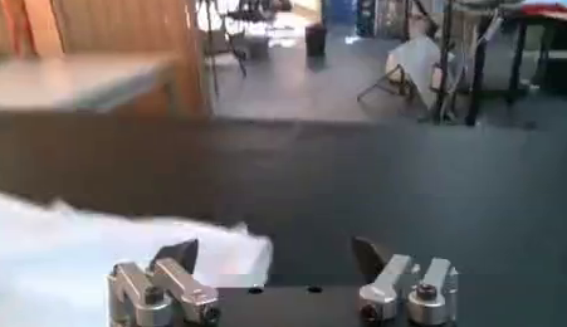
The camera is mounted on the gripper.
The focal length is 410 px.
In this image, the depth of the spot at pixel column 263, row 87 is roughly 4028mm.
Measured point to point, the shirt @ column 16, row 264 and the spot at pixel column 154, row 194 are 143mm apart.
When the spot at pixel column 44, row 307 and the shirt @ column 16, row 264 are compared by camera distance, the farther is the shirt @ column 16, row 264.
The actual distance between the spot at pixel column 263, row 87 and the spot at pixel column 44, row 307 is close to 3862mm.
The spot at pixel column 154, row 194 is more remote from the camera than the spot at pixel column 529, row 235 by 88mm.
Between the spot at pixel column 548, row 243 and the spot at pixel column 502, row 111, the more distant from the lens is the spot at pixel column 502, row 111.
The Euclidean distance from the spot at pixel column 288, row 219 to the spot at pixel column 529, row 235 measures 189mm.
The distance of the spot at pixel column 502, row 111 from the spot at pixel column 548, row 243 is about 3158mm.
